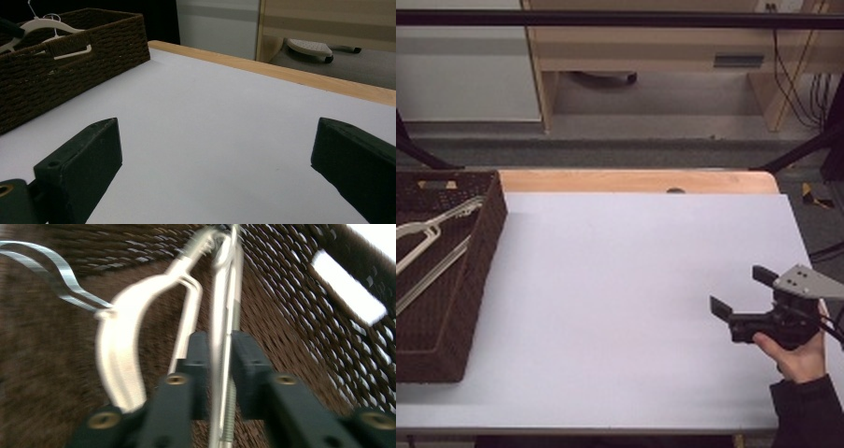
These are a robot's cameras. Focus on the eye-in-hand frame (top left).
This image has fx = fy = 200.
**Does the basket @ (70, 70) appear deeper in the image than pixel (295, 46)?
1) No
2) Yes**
1) No

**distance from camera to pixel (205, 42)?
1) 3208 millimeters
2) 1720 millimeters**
2) 1720 millimeters

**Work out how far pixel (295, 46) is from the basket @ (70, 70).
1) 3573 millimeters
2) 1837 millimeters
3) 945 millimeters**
2) 1837 millimeters

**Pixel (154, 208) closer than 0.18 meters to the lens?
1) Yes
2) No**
2) No

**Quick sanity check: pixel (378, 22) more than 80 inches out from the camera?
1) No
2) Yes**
1) No

